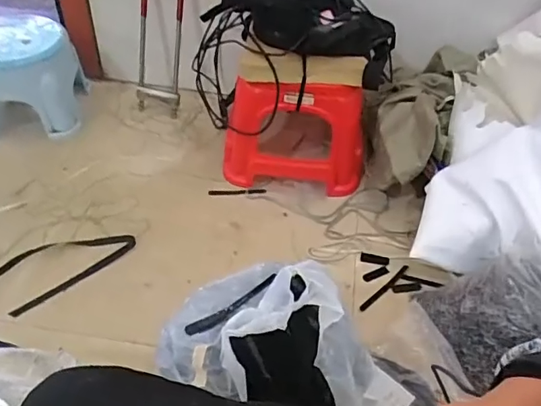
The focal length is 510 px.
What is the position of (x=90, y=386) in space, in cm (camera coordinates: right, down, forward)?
(-13.5, 13.7, 39.0)

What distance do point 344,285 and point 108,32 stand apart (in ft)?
2.931

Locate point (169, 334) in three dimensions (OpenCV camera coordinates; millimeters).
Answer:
(-134, 174, 686)

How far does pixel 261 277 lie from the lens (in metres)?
0.729

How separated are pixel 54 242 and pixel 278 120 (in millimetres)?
555

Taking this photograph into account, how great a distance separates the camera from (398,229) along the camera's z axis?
1097 millimetres

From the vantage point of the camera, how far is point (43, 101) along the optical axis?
1.176m

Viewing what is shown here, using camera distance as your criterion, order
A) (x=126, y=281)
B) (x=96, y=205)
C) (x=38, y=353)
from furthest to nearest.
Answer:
(x=96, y=205) → (x=126, y=281) → (x=38, y=353)

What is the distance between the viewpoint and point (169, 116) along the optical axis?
1328 millimetres

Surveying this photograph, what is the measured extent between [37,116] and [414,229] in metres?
0.898

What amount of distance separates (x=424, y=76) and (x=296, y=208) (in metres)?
0.443

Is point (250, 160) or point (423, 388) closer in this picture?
point (423, 388)

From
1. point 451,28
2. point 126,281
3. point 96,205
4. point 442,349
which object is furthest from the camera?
point 451,28

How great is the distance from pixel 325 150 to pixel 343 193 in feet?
0.504

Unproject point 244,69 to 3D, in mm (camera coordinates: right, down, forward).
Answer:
(-50, -260, 986)

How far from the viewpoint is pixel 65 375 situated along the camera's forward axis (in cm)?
40.1

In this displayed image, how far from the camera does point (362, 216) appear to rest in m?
1.122

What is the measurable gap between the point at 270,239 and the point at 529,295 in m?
0.494

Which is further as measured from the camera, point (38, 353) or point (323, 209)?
point (323, 209)

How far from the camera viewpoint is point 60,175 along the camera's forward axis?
3.672ft

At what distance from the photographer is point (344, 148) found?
110.3cm

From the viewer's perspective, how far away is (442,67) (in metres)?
1.191

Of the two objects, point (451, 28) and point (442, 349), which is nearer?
point (442, 349)
